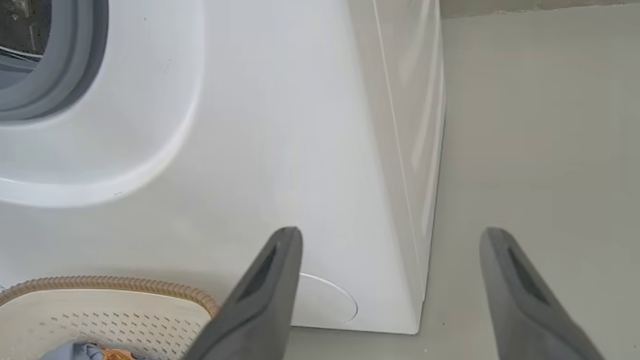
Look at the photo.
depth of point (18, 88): 332 millimeters
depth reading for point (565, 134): 596 millimeters
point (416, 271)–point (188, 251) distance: 198 millimeters
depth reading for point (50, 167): 390 millimeters
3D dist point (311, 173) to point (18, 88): 216 millimeters
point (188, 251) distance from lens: 406 millimeters
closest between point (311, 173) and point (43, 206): Point (311, 173)
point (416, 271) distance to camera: 386 millimeters
